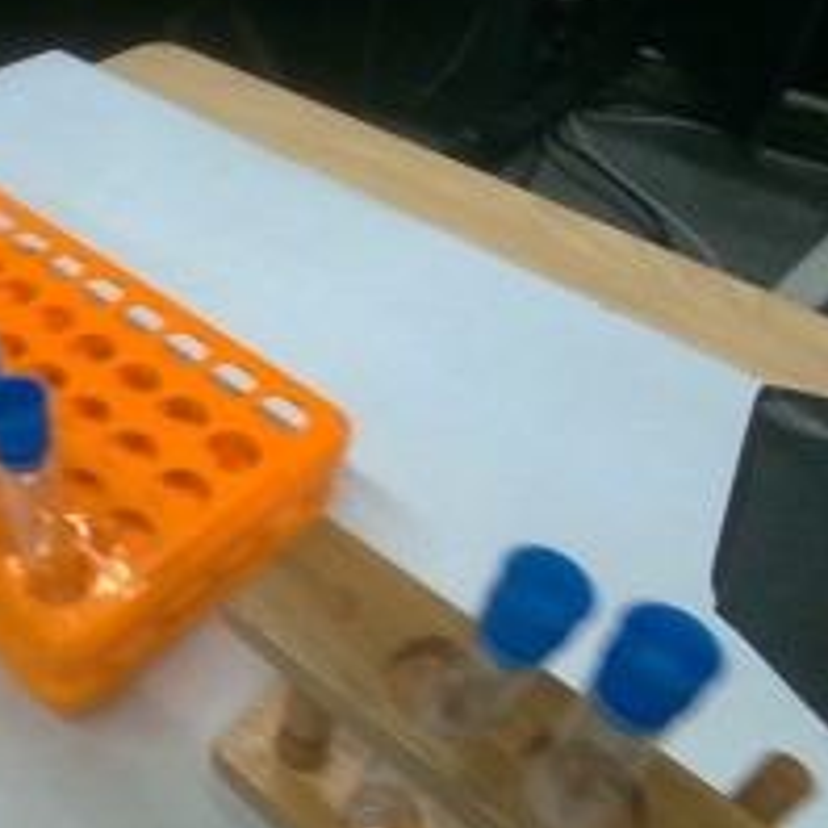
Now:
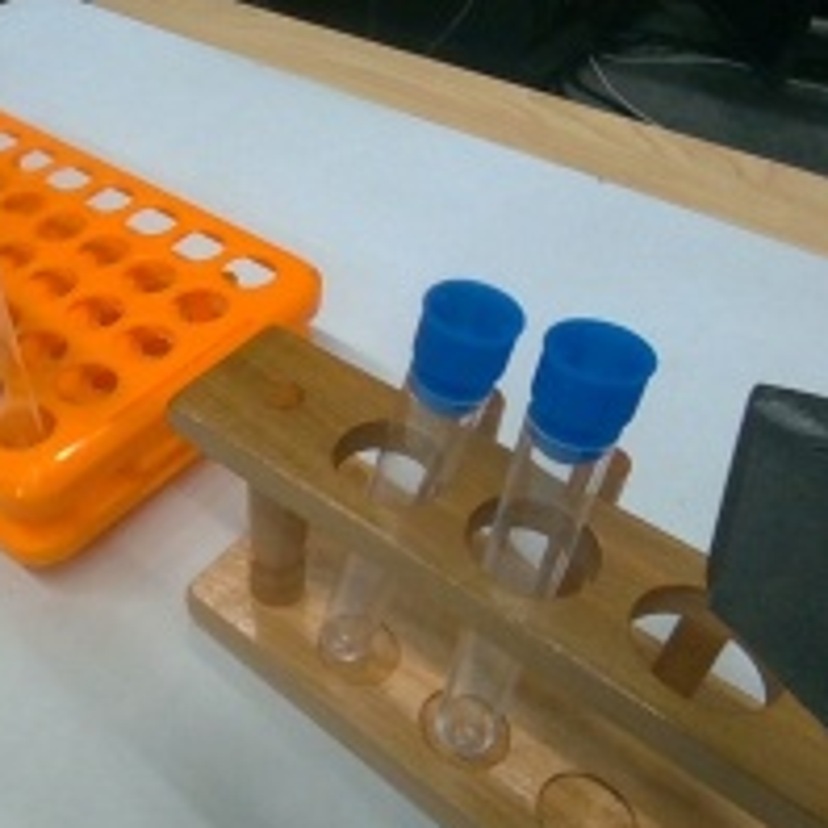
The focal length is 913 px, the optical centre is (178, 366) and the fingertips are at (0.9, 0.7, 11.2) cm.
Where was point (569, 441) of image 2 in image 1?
[627, 720]
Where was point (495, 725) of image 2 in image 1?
out of view
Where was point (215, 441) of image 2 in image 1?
[261, 639]
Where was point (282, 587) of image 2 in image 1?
[309, 758]
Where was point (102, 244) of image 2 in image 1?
[136, 370]
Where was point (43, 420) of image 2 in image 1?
[80, 568]
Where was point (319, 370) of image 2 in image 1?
[372, 575]
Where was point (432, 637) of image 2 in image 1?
out of view
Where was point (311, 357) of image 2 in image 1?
[364, 560]
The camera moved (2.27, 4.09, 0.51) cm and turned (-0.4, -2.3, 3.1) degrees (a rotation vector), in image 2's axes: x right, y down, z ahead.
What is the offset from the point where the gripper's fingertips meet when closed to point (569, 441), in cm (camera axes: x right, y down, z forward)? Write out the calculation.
Match in image 1: (627, 720)
Lens distortion: small
Without the rotation = (627, 720) rotated by (0.4, 2.3, -3.1) degrees = (691, 694)
Shift in y = 694 - 441 = 253 px
Pixels from centre = 694 - 366 = 328 px
Depth = (focal length * move down - pixels from centre * move ahead) / shift = (913 * 4.09 - 328 * 0.51) / 253 = (3734.17 - 167.28) / 253 = 3566.89 / 253 = 14.1 cm
Right of the camera = (x - centre x) * depth / focal length = (569 - 178) * 14.1 / 913 = 6.0 cm
Down from the camera = (y - centre y) * depth / focal length = (441 - 366) * 14.1 / 913 = 1.2 cm
From the fingertips = (right, down, depth) - fingertips = (6.0, 1.2, 14.1) - (0.9, 0.7, 11.2) = (5.1, 0.5, 2.9) cm
Would closing now pinch that exact spot? no
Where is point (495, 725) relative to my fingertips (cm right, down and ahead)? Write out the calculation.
Match in image 1: out of view, so can't triangulate
Depth: about 20.2 cm
Right of the camera = (x - centre x) * depth / focal length = (495 - 178) * 20.2 / 913 = 7.0 cm
Down from the camera = (y - centre y) * depth / focal length = (725 - 366) * 20.2 / 913 = 7.9 cm
From the fingertips = (right, down, depth) - fingertips = (7.0, 7.9, 20.2) - (0.9, 0.7, 11.2) = (6.1, 7.2, 9.0) cm
Would closing now pinch that exact spot? no
